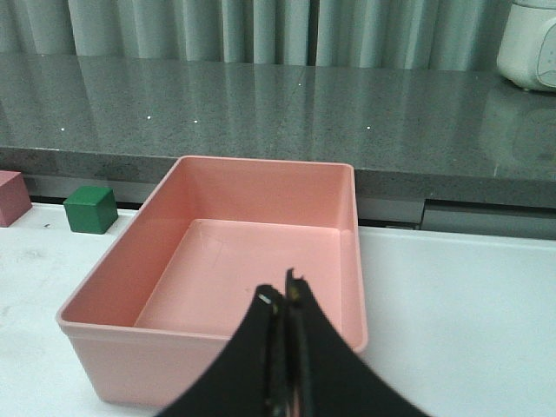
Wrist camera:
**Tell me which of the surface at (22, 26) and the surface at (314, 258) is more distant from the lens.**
the surface at (22, 26)

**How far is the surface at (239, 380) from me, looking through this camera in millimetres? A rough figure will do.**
71 millimetres

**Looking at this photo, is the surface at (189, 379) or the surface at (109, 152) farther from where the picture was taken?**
the surface at (109, 152)

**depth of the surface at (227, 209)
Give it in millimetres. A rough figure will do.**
617 millimetres

